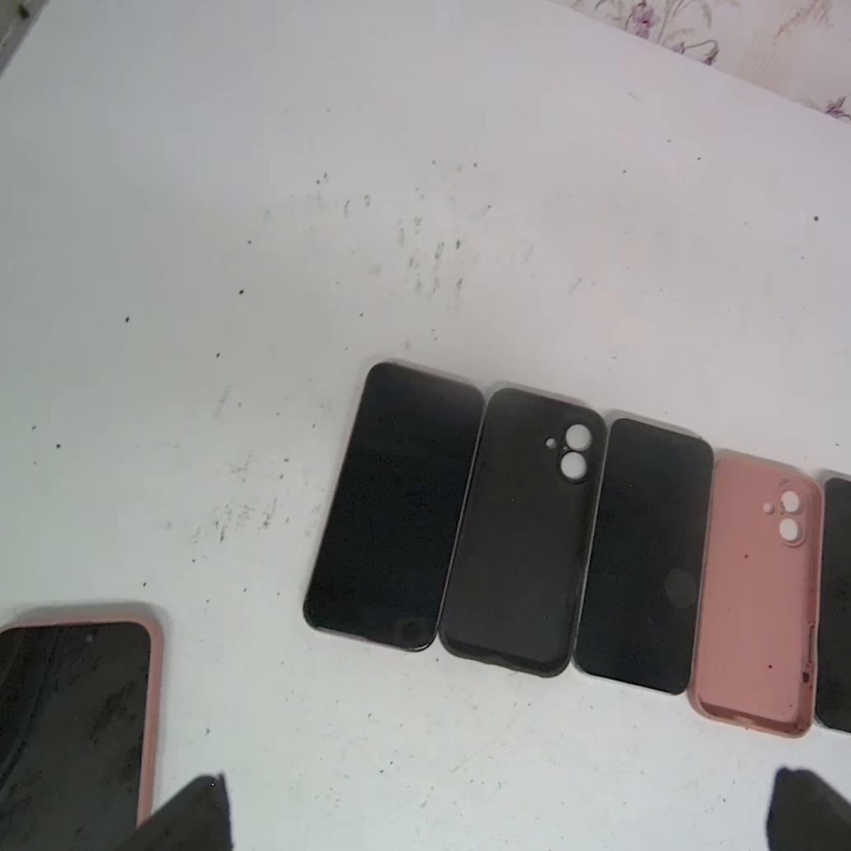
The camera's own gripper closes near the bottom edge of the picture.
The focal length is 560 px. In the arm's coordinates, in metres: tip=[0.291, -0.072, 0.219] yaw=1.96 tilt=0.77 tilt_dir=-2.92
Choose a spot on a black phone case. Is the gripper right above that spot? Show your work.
Black phone case: pixel (511, 596)
Going straight down, the gripper lands at: (431, 716)
Gap right in the picture: about 0.042 m
Gap up in the picture: about 0.058 m
Picture right, in the arm's axes = (cos(yaw), sin(yaw)) = (cos(1.96), sin(1.96)) = (-0.379, 0.925)
Picture up, in the arm's axes = (-sin(yaw), cos(yaw)) = (-0.925, -0.379)
Move = gap right * picture right + gap up * picture up = 0.042 * (-0.379, 0.925) + 0.058 * (-0.925, -0.379) = (-0.070, 0.017) m
Target = tip + move = (0.291, -0.072) + (-0.070, 0.017) = (0.221, -0.055) m
Length of the move = sqrt((-0.070)^2 + 0.017^2) = 0.072 m
Lined up (within 0.02 m)? 0.072 >= 0.02, so no
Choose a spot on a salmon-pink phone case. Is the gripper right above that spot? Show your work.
Salmon-pink phone case: pixel (754, 686)
Going straight down, the gripper lands at: (431, 716)
Gap right in the picture: about 0.189 m
Gap up in the picture: about 0.011 m
Picture right, in the arm's axes = (cos(yaw), sin(yaw)) = (cos(1.96), sin(1.96)) = (-0.379, 0.925)
Picture up, in the arm's axes = (-sin(yaw), cos(yaw)) = (-0.925, -0.379)
Move = gap right * picture right + gap up * picture up = 0.189 * (-0.379, 0.925) + 0.011 * (-0.925, -0.379) = (-0.082, 0.171) m
Target = tip + move = (0.291, -0.072) + (-0.082, 0.171) = (0.209, 0.099) m
Length of the move = sqrt((-0.082)^2 + 0.171^2) = 0.190 m
Lined up (within 0.02 m)? 0.190 >= 0.02, so no
